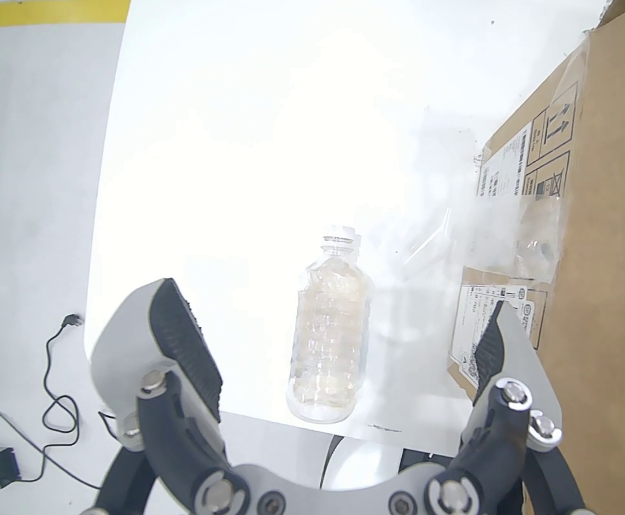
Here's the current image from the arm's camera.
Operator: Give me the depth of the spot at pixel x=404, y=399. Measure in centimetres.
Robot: From the lens, the spot at pixel x=404, y=399 is about 27.1 cm away.
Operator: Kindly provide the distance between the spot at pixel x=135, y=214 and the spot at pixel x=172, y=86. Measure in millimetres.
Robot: The distance of the spot at pixel x=135, y=214 from the spot at pixel x=172, y=86 is about 117 mm.
